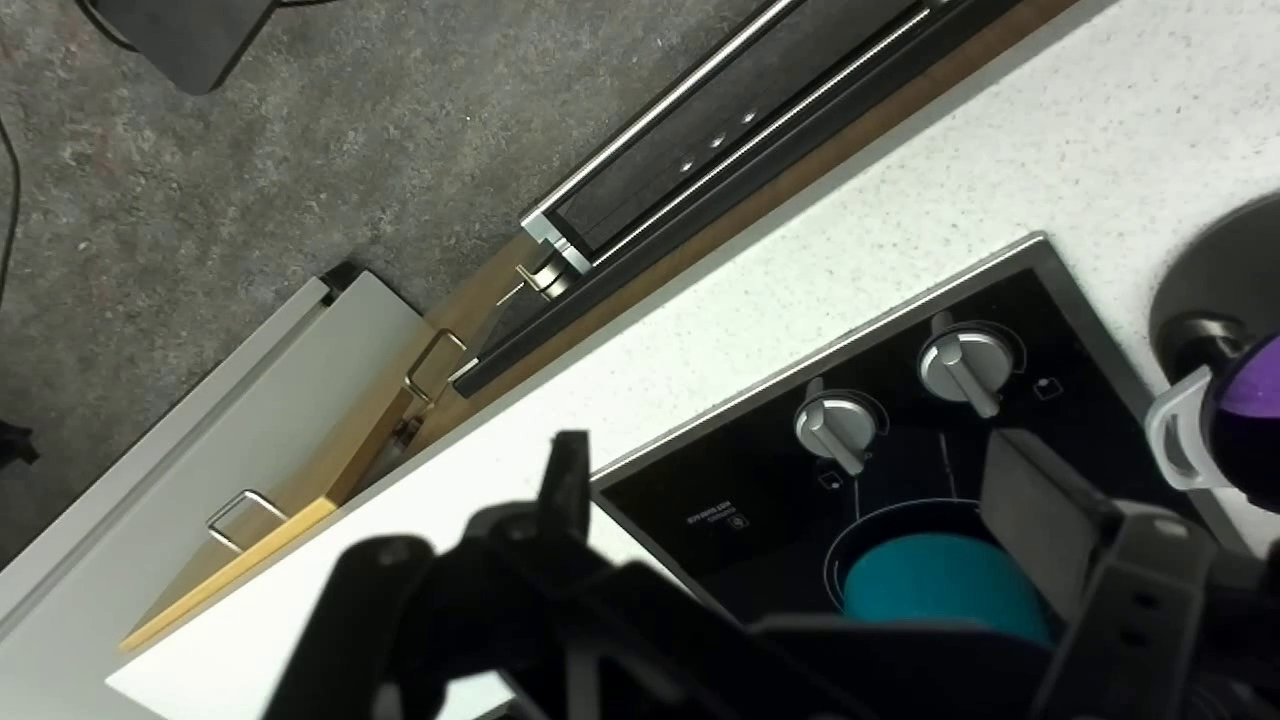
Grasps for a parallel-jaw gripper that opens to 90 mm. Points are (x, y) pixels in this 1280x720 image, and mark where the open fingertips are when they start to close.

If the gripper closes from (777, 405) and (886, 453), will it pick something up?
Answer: Yes

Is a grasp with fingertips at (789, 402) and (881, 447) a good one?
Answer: Yes

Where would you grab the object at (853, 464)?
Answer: [[772, 389], [899, 460]]

